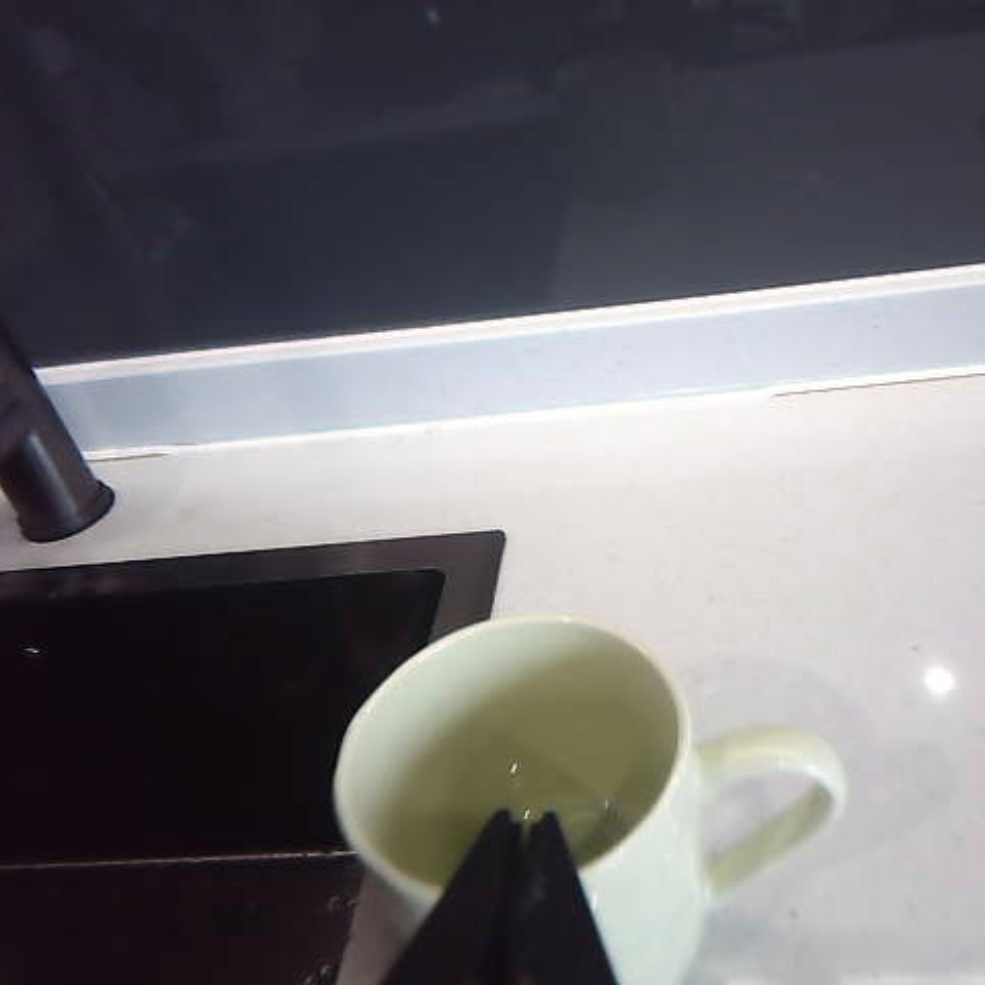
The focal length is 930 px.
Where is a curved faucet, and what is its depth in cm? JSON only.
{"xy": [11, 436], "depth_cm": 46.0}
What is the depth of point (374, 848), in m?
0.218
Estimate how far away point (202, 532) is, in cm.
48.4
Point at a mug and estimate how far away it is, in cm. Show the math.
Pixel: (530, 717)
Edge pixels: (362, 708), (728, 891)
Apparent size = sqrt((728 - 362)^2 + (891 - 708)^2) = 409 px
Real size ≈ 11.7 cm
Depth = focal length * real size / apparent size = 930 * 11.7 / 409 = 26.6 cm
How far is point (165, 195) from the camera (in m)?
0.483
